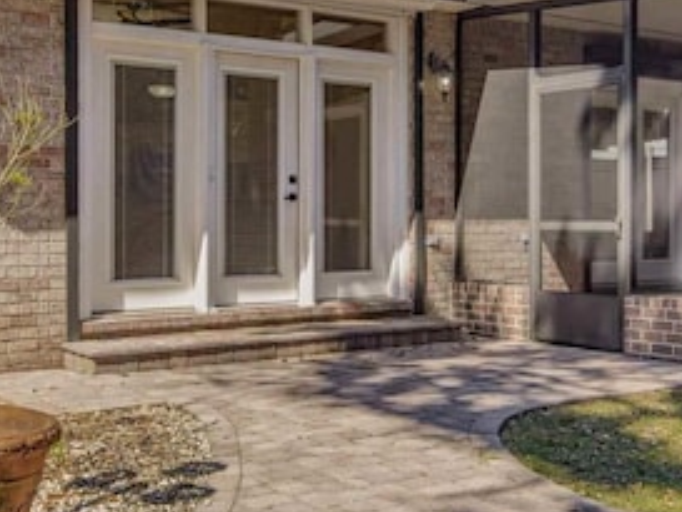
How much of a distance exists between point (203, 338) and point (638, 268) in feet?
11.1

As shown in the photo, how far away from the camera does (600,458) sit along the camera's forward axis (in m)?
5.08

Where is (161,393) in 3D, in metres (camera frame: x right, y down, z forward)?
(-1.11, 0.85, 6.55)

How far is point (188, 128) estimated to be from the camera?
806 centimetres

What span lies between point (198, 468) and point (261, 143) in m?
4.01

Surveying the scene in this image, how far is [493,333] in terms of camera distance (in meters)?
9.07

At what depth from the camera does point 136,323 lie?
25.0 feet

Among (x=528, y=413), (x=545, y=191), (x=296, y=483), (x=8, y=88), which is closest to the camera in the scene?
(x=296, y=483)

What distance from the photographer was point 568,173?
8431 mm

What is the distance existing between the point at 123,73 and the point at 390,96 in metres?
2.42

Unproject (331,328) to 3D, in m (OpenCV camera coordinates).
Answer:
(-0.08, 0.58, 8.45)

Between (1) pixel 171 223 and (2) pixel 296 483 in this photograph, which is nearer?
(2) pixel 296 483

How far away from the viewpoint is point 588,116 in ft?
27.4

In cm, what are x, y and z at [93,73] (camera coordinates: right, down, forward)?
(-178, -132, 763)

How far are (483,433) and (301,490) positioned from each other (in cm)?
138

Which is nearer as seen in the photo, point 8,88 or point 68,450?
point 68,450

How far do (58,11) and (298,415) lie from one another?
11.2 feet

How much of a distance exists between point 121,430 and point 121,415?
0.36 m

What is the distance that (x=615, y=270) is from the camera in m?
8.22

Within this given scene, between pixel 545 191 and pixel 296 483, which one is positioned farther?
pixel 545 191

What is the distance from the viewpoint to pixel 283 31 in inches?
334

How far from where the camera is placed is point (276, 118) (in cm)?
847

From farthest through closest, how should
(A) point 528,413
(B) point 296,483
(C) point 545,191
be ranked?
(C) point 545,191 → (A) point 528,413 → (B) point 296,483
